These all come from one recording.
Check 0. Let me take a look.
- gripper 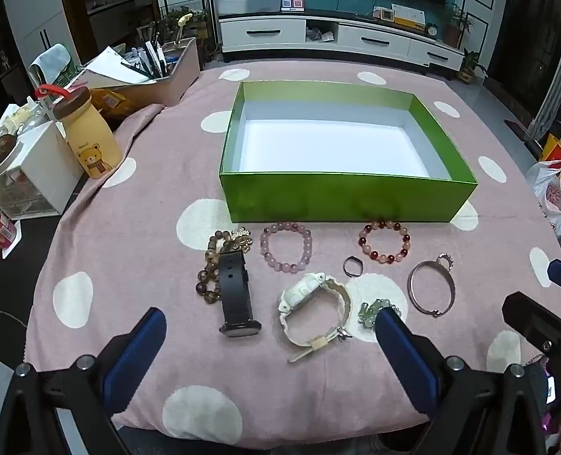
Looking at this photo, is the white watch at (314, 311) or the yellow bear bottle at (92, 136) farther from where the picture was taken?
the yellow bear bottle
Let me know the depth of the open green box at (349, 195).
0.239 m
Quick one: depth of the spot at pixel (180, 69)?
0.414 m
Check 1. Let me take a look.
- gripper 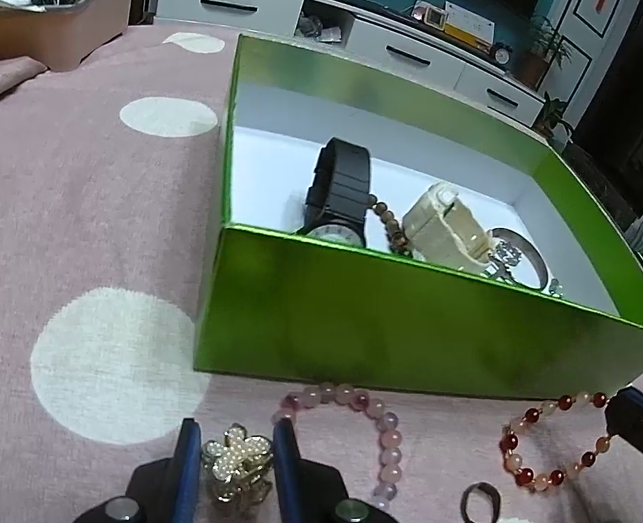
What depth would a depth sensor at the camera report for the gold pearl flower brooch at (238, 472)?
0.109 m
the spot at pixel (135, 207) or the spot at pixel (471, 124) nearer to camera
the spot at pixel (135, 207)
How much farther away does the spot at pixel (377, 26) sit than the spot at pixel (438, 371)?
1.510 m
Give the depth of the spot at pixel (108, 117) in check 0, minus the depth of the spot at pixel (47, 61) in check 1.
0.086 m
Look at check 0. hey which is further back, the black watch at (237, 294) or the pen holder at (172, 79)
the pen holder
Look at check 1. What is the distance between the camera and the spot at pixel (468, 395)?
0.191 m
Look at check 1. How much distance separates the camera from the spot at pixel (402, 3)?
1.870 m
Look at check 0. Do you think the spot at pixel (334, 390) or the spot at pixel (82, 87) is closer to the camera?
the spot at pixel (334, 390)
